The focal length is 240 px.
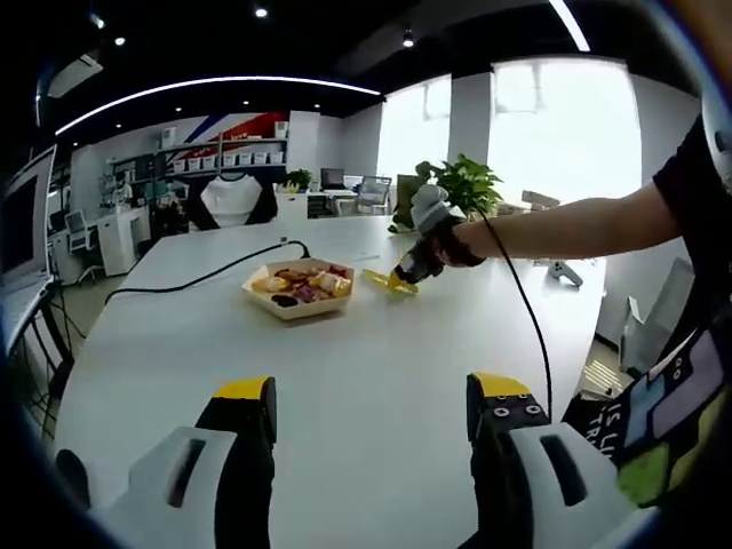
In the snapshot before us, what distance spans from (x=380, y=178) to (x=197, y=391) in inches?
120.66

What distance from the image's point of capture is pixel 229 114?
3.456 metres

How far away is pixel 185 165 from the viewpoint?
125.22 inches

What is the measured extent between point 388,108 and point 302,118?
73.17 inches

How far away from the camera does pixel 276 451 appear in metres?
0.155

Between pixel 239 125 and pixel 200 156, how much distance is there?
3.274 feet

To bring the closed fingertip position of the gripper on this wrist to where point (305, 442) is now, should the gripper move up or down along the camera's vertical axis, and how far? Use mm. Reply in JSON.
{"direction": "down", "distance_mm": 102}

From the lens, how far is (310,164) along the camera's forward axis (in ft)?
14.696

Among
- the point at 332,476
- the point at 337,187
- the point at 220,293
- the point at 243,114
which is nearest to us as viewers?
the point at 332,476

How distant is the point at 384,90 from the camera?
3.306m

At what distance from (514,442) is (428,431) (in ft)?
0.560

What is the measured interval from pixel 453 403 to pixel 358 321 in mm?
192

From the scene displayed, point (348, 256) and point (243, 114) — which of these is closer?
point (348, 256)

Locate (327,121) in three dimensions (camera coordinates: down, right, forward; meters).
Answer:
(-3.281, -0.999, 4.461)

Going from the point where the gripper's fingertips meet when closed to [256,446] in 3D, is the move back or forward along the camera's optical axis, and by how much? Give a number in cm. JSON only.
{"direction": "back", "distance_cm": 6.6}

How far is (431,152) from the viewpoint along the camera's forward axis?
116.33 inches

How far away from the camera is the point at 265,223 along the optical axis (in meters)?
1.023

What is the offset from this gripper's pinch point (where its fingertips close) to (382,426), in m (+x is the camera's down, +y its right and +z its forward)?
(0.097, 0.011, 0.072)

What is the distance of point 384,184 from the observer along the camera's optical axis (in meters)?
2.934

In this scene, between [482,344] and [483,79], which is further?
[483,79]

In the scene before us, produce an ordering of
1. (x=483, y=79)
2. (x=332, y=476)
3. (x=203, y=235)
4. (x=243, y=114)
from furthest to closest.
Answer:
(x=243, y=114), (x=483, y=79), (x=203, y=235), (x=332, y=476)

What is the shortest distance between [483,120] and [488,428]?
9.748 ft

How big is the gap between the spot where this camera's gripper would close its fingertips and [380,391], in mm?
140

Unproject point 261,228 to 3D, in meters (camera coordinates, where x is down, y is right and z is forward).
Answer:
(-0.185, -0.473, 0.928)

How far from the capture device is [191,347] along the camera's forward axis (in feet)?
0.828

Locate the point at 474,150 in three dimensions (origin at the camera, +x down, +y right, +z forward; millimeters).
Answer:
(-1392, 1154, 2333)

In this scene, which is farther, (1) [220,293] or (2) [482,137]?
(2) [482,137]
